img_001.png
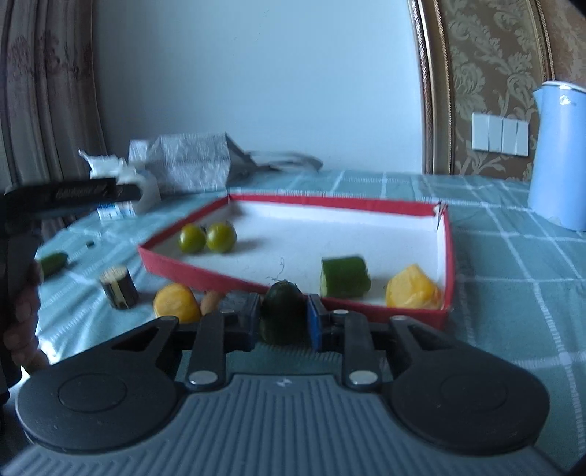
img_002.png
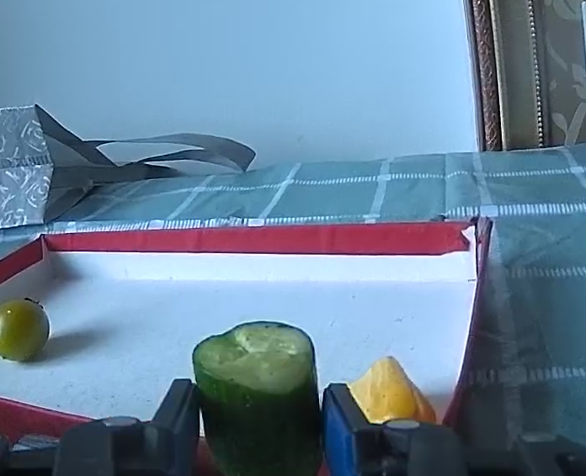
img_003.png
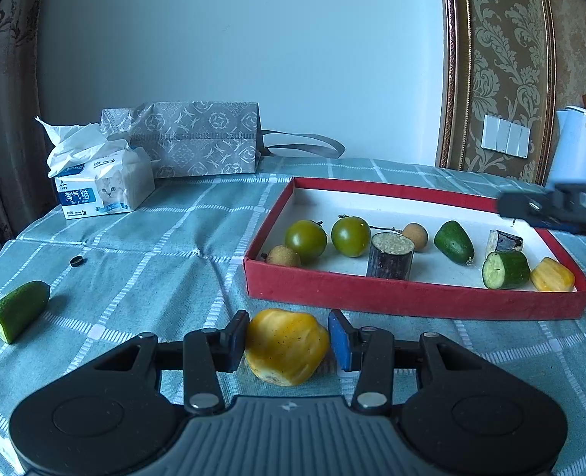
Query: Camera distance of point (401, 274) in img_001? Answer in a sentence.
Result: It's 203 millimeters away.
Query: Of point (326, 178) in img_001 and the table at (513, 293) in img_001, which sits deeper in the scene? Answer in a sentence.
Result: My answer is point (326, 178) in img_001.
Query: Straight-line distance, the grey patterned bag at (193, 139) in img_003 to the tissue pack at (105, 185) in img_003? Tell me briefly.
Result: ~169 millimeters
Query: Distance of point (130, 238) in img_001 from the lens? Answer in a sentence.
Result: I'd say 393 millimeters.
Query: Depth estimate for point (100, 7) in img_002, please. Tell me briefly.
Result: Depth: 789 millimeters.
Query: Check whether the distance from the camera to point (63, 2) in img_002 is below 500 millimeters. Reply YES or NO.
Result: NO
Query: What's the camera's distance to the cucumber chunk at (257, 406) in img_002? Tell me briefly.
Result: Around 127 millimeters.
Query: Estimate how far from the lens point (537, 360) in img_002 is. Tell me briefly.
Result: 270 millimeters, roughly.
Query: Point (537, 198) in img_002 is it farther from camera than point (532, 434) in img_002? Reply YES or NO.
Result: YES
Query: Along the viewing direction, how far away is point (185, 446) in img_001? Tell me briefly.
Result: Approximately 35 millimeters.
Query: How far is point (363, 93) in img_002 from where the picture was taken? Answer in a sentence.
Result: Point (363, 93) in img_002 sits about 760 millimeters away.
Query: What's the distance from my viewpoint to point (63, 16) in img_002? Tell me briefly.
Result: Approximately 804 millimeters.
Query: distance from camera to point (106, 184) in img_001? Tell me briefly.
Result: 164 millimeters, roughly.
